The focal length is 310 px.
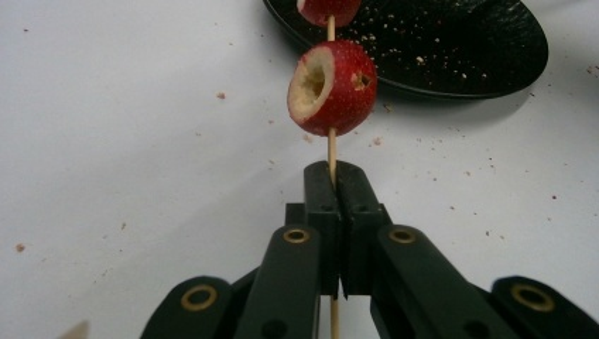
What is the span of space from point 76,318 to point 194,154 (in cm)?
7.7

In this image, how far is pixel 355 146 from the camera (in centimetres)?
16.4

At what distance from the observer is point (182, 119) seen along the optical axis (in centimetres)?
15.8

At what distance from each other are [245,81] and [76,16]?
11.7 cm

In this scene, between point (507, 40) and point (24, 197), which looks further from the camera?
point (507, 40)

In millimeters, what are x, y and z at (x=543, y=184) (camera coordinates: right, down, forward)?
(135, 8, 168)

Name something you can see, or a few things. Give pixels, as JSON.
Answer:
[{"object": "thin wooden skewer", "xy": [332, 149]}]

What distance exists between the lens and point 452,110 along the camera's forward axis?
19.2 centimetres

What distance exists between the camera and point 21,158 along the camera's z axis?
13.3 centimetres

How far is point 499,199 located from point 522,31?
0.147 meters

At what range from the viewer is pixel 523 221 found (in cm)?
15.2

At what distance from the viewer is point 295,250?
0.065m

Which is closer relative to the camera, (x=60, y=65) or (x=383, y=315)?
(x=383, y=315)

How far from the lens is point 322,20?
11.2cm

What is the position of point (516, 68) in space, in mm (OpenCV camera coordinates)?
(139, -65, 196)

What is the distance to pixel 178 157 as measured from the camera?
0.145 metres

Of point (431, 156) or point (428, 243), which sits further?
point (431, 156)

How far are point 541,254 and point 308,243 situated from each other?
0.451 ft
